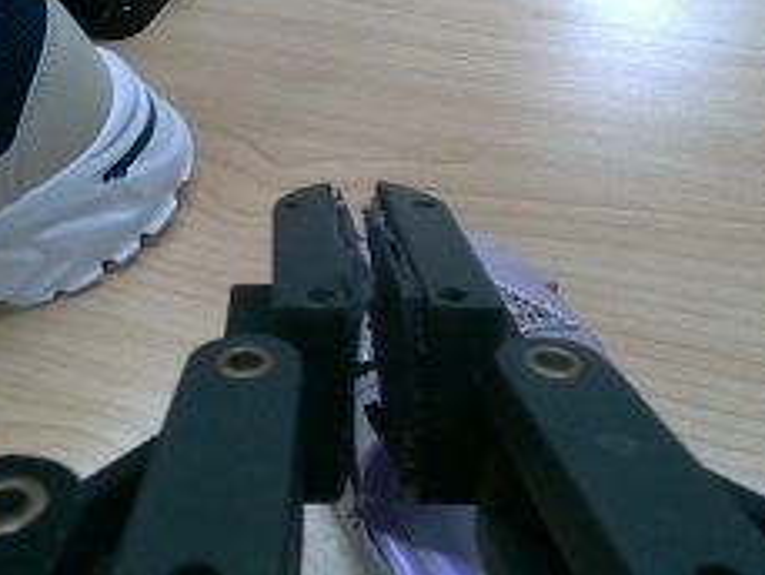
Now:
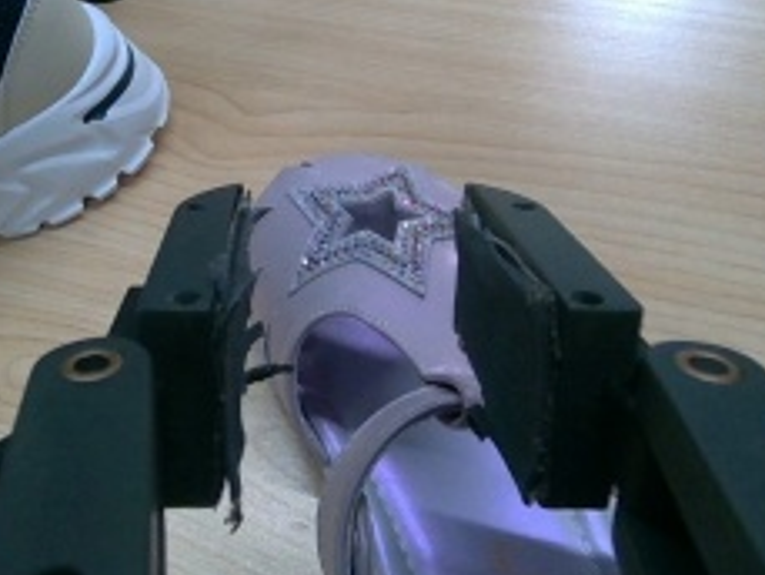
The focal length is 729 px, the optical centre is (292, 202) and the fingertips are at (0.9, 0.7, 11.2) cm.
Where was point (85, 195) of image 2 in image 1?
[104, 260]
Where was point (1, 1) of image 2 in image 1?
[14, 57]
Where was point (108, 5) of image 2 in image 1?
[121, 42]
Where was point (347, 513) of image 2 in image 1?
out of view
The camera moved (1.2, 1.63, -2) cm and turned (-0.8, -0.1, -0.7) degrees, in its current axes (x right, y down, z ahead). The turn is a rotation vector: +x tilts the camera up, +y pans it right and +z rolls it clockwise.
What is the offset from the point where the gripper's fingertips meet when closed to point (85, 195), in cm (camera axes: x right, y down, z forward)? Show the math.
Match in image 1: (104, 260)
Lens distortion: small
Corrected for the turn = (104, 260) rotated by (0.8, 0.1, 0.7) degrees = (105, 247)
Disparity in y = 247 - 195 = 52 px
Pixels from centre = 247 - 202 = 45 px
Depth = (focal length · move down - pixels from centre · move ahead) / disparity = (729 · 1.63 - 45 · (-2)) / 52 = (1188.27 - (-90)) / 52 = 1278.27 / 52 = 24.6 cm
Right of the camera = (x - centre x) · depth / focal length = (85 - 292) · 24.6 / 729 = -7.0 cm
Down from the camera = (y - centre y) · depth / focal length = (195 - 202) · 24.6 / 729 = -0.2 cm
From the fingertips = (right, down, depth) - fingertips = (-7.0, -0.2, 24.6) - (0.9, 0.7, 11.2) = (-7.9, -0.9, 13.4) cm
Would closing now pinch that exact spot? no
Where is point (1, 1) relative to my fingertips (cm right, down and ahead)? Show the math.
Match in image 1: (14, 57)
Lens distortion: small
Corrected for the turn = (14, 57) rotated by (0.8, 0.1, 0.7) degrees = (17, 43)
Disparity in y = 43 - 1 = 42 px
Pixels from centre = 43 - 202 = -159 px
Depth = (focal length · move down - pixels from centre · move ahead) / disparity = (729 · 1.63 - (-159) · (-2)) / 42 = (1188.27 - 318) / 42 = 870.27 / 42 = 20.7 cm
Right of the camera = (x - centre x) · depth / focal length = (1 - 292) · 20.7 / 729 = -8.3 cm
Down from the camera = (y - centre y) · depth / focal length = (1 - 202) · 20.7 / 729 = -5.7 cm
From the fingertips = (right, down, depth) - fingertips = (-8.3, -5.7, 20.7) - (0.9, 0.7, 11.2) = (-9.2, -6.4, 9.5) cm
Would closing now pinch that exact spot? no
